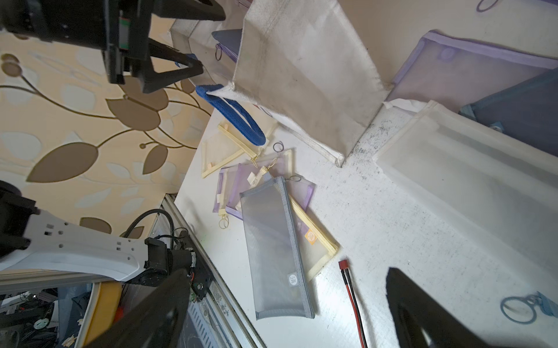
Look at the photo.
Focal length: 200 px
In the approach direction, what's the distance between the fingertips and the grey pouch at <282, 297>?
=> about 16 centimetres
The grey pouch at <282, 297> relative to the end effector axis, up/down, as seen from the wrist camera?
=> down by 26 centimetres
